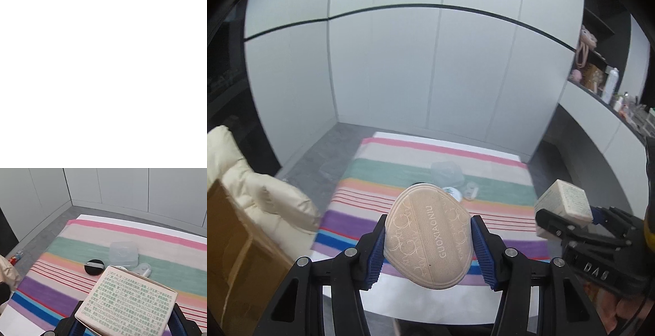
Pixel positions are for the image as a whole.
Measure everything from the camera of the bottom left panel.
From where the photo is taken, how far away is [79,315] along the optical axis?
0.284 ft

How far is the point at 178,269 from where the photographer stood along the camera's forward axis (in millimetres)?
391

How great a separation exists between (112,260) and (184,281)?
20.1cm

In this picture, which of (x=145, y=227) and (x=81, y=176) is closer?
(x=145, y=227)

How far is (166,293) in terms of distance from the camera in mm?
86

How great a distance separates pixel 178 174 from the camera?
2.936ft

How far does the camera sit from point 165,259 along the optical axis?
42.0 cm

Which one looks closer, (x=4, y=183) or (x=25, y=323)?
(x=25, y=323)

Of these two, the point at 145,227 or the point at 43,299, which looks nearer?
the point at 43,299

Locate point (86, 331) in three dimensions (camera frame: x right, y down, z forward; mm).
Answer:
(-42, 175, 318)

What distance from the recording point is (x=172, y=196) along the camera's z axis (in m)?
1.043

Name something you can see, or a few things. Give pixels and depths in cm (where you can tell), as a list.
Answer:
- white worktop (19, 325): 34.8 cm
- clear plastic case (123, 253)
- red label (12, 261)
- small cream carton (128, 307): 8.6 cm
- black round compact (94, 267): 42.6 cm
- striped cloth (189, 277): 36.4 cm

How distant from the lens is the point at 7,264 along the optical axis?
0.451 m

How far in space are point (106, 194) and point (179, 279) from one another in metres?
1.203

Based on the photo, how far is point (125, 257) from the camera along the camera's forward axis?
0.420 meters

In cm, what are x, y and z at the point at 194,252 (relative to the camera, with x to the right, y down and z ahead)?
(27.6, -0.4, 42.2)

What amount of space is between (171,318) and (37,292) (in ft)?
1.350

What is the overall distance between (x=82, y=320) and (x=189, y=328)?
0.202 ft
